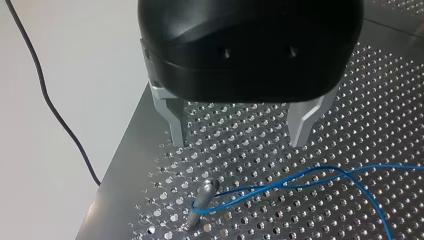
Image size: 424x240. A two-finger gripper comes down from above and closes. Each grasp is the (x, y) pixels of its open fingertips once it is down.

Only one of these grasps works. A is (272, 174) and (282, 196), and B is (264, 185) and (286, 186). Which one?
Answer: A

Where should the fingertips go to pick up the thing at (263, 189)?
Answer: [[270, 174], [280, 196]]

